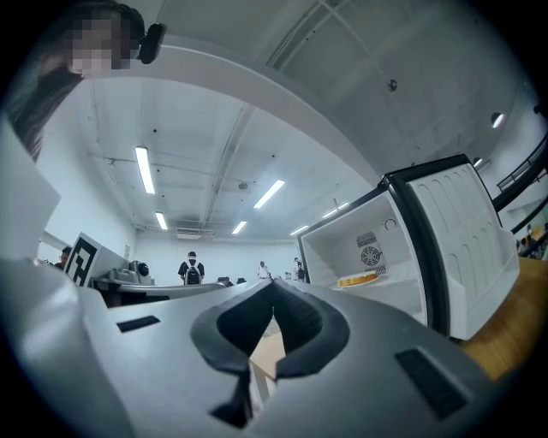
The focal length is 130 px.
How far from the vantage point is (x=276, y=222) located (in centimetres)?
546.4

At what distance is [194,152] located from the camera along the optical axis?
2202 mm

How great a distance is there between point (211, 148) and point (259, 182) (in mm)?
1558

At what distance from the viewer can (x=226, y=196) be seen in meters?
3.626

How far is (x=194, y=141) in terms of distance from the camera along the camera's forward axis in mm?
2003

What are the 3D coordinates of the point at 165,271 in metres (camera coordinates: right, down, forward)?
(-3.809, 1.901, 3.539)

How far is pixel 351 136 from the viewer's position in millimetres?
2224

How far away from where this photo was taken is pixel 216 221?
461.7 centimetres

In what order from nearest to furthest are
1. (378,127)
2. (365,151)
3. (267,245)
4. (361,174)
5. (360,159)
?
(360,159) → (361,174) → (378,127) → (365,151) → (267,245)

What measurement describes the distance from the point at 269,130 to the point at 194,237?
434.8cm

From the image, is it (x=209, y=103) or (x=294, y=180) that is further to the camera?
(x=294, y=180)

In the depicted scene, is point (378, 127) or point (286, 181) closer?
point (378, 127)

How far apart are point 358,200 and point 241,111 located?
2279 millimetres

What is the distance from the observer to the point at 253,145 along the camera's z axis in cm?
250.7

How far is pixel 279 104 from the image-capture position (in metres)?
0.794

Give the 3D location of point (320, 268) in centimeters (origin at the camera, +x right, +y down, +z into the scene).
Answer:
(20.1, 22.1, 52.2)

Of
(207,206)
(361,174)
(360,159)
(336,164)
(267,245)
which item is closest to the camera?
(360,159)

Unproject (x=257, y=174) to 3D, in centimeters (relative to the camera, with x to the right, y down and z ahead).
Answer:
(-44.2, -112.5, 322.5)

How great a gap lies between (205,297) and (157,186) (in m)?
3.979

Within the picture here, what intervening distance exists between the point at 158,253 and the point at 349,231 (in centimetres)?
565.8

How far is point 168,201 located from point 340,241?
4316mm

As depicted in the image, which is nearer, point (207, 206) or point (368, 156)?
point (368, 156)

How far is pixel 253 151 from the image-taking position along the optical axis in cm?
264.1
